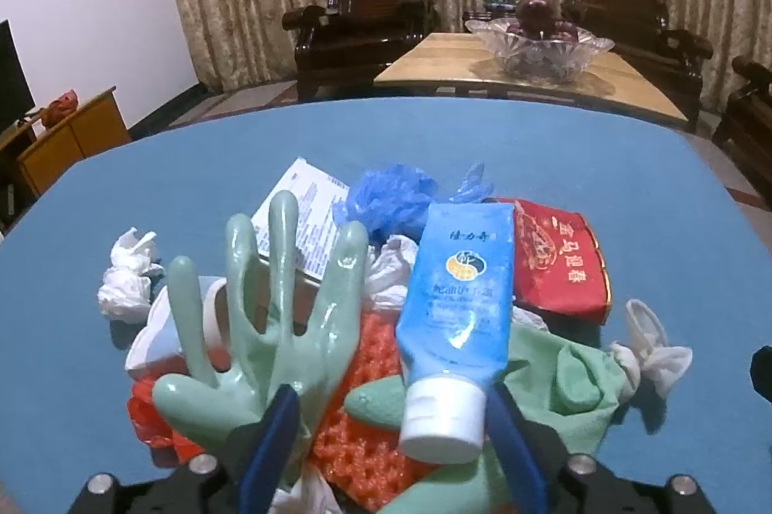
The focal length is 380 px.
Looking at the image, the blue tube at (x=453, y=326) is positioned relative to the pale green rubber glove at (x=203, y=406) in this vertical direction: up.
Compared with the blue tube at (x=453, y=326), the pale green rubber glove at (x=203, y=406) sits to the left in the photo.
